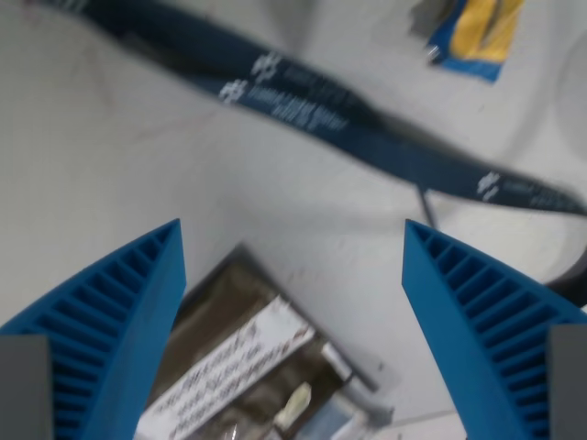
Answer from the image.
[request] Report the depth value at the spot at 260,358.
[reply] It's 35.6 centimeters away.
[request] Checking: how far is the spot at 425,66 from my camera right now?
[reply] About 29.2 centimeters from the camera.
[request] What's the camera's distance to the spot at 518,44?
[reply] Around 28.8 centimeters.
